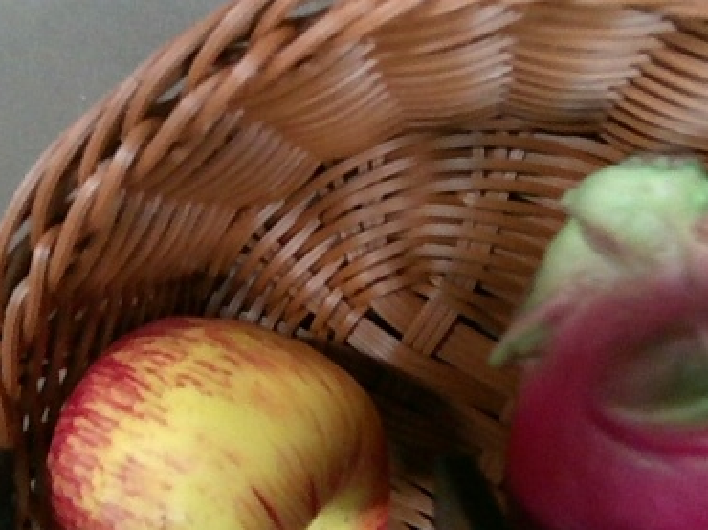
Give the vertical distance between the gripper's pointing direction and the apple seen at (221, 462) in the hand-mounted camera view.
Looks like 2.4 cm up.
